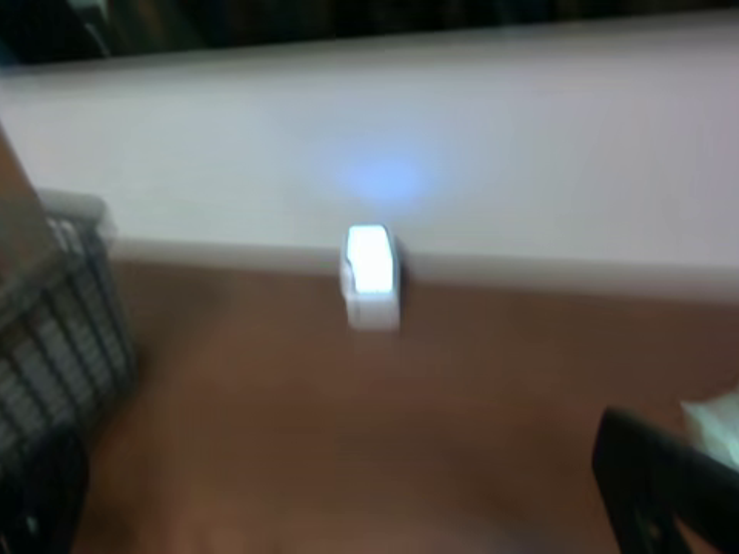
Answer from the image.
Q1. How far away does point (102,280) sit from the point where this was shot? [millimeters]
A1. About 615 millimeters from the camera.

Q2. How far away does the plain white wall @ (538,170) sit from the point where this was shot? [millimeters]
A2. About 780 millimeters from the camera.

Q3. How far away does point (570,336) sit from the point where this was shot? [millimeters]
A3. About 795 millimeters from the camera.

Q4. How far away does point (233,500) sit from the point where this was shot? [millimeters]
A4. About 612 millimeters from the camera.

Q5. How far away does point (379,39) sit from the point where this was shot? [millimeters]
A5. About 732 millimeters from the camera.

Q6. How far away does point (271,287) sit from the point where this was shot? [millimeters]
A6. About 973 millimeters from the camera.

